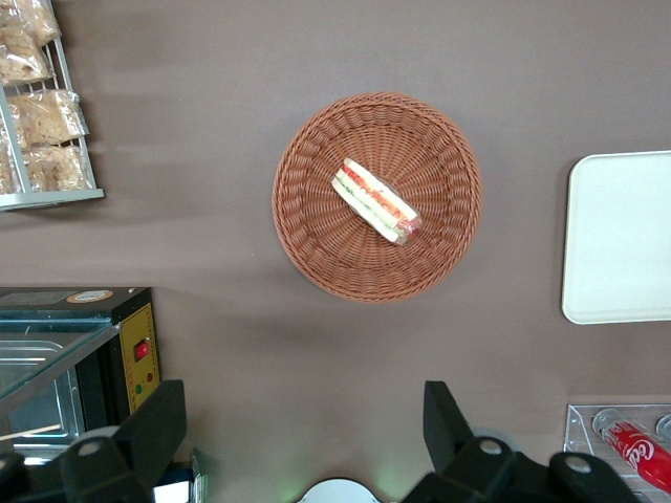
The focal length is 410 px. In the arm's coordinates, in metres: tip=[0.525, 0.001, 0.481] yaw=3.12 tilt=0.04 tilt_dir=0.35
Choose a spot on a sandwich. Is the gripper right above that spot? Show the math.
Sandwich: pixel (375, 201)
Going straight down, the gripper lands at: (339, 236)
Offset right in the image ≈ 0.050 m
Offset up in the image ≈ 0.057 m
Image right, in the arm's axes = (cos(yaw), sin(yaw)) = (cos(3.12), sin(3.12)) = (-1.000, 0.022)
Image up, in the arm's axes = (-sin(yaw), cos(yaw)) = (-0.022, -1.000)
Move = offset right × image right + offset up × image up = 0.050 × (-1.000, 0.022) + 0.057 × (-0.022, -1.000) = (-0.051, -0.056) m
Goal = tip + move = (0.525, 0.001) + (-0.051, -0.056) = (0.474, -0.055) m
Distance to move = √((-0.051)² + (-0.056)²) = 0.076 m
Lined up (within 0.02 m)? 0.076 ≥ 0.02, so no
